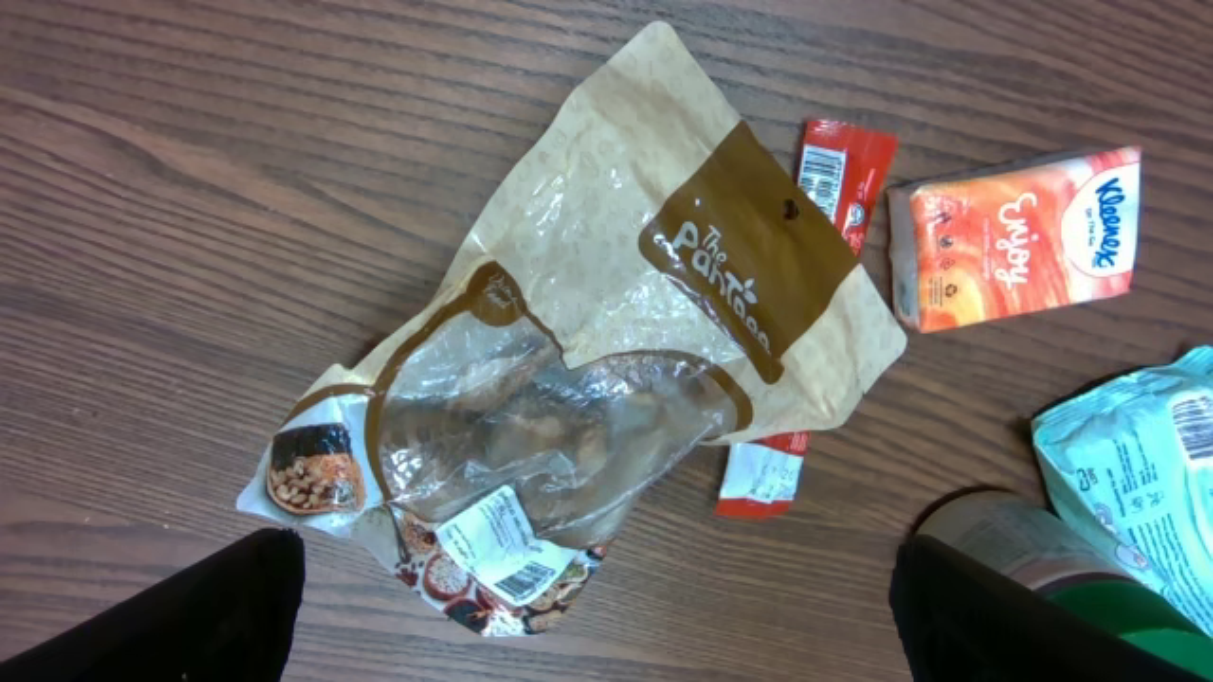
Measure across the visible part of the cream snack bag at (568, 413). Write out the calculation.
Actual size ≈ 21.3 cm
Endpoints: (413, 589), (784, 170)
Size in the image = √((784 − 413)² + (589 − 170)²) = 560 px
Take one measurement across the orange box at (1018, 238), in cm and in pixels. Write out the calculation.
Actual size ≈ 5.2 cm
Endpoints: (1005, 168), (1033, 311)
Size in the image = √((1033 − 1005)² + (311 − 168)²) = 146 px
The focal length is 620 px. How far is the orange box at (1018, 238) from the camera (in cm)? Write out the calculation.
Distance from the camera = focal length × actual size ÷ size in the image = 620 × 5.2 ÷ 146 = 22.1 cm
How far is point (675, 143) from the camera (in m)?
0.194
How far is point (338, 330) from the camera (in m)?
0.240
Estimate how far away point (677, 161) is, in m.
0.194
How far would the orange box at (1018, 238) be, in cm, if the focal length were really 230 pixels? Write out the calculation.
Distance from the camera = focal length × actual size ÷ size in the image = 230 × 5.2 ÷ 146 = 8.2 cm
